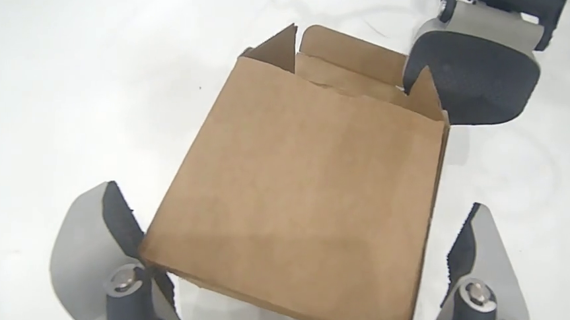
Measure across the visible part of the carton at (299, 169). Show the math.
Actual size ~ 8.0 cm
Edge pixels: (197, 135), (432, 215)
Apparent size = sqrt((432 - 197)**2 + (215 - 135)**2) = 248 px
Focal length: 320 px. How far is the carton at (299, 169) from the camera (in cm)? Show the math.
Depth = focal length * actual size / apparent size = 320 * 8.0 / 248 = 10.3 cm
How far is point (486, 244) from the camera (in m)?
0.099
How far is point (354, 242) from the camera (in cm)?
9.3
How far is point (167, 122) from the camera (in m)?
0.198
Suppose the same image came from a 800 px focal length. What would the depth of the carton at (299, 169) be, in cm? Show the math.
Depth = focal length * actual size / apparent size = 800 * 8.0 / 248 = 25.8 cm
